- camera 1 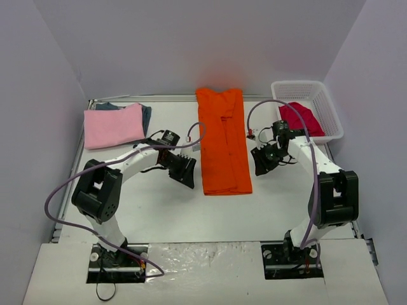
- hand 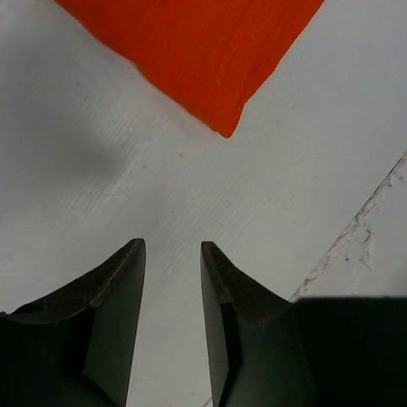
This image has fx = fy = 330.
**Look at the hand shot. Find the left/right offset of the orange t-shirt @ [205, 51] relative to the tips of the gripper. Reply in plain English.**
The left/right gap between the gripper fingers and the orange t-shirt @ [205, 51] measures 1.7 centimetres right.

